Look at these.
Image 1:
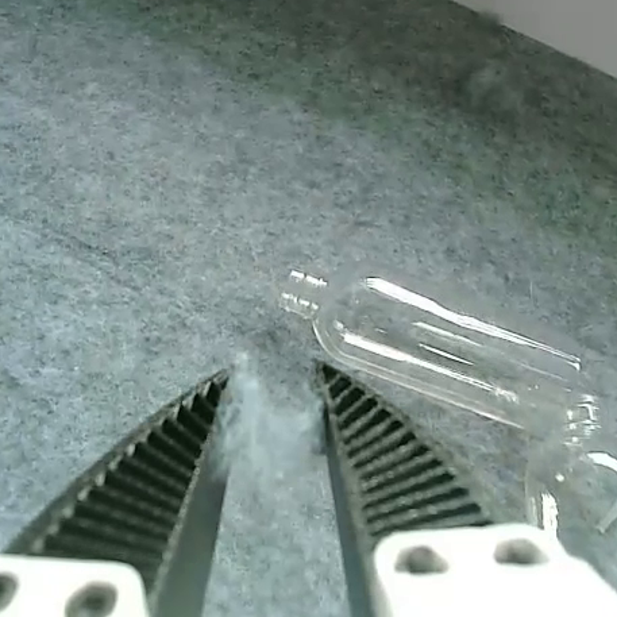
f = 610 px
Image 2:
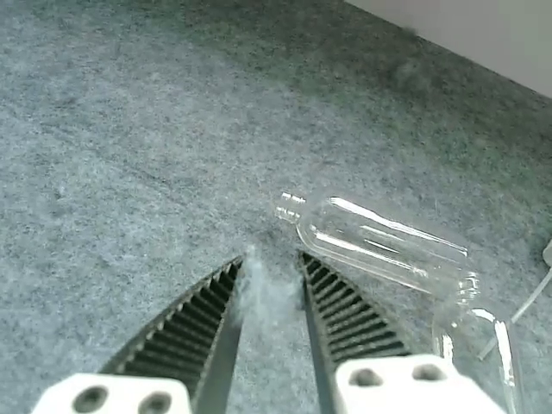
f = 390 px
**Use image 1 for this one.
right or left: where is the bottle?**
Right.

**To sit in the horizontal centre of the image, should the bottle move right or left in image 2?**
Left.

